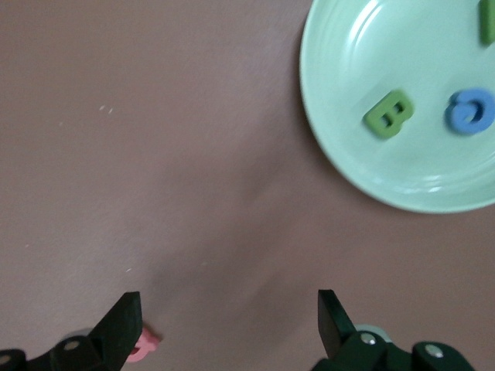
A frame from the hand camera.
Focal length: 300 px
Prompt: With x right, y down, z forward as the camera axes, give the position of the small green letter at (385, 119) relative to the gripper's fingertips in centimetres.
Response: (10.9, -10.8, 5.1)

